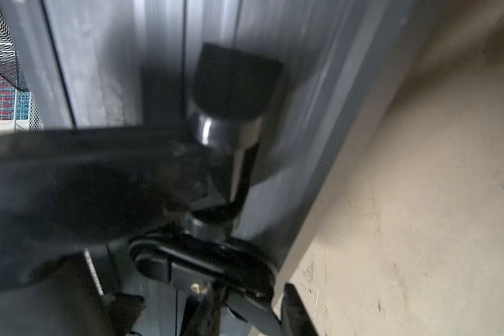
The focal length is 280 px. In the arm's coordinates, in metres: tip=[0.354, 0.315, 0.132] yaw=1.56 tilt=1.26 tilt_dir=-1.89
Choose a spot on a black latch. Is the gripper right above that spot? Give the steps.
Black latch: at (200, 264)
Going straight down, the gripper lands at: (251, 295)
Offset right in the image ≈ -0.008 m
Offset up in the image ≈ 0.009 m
Image right, in the arm's axes = (cos(yaw), sin(yaw)) = (cos(1.56), sin(1.56)) = (0.011, 1.000)
Image up, in the arm's axes = (-sin(yaw), cos(yaw)) = (-1.000, 0.011)
Move = offset right * image right + offset up * image up = -0.008 * (0.011, 1.000) + 0.009 * (-1.000, 0.011) = (-0.009, -0.008) m
Goal = tip + move = (0.354, 0.315) + (-0.009, -0.008) = (0.345, 0.307) m
Distance to move = sqrt((-0.009)^2 + (-0.008)^2) = 0.012 m
Lined up (within 0.02 m)? 0.012 < 0.02, so yes
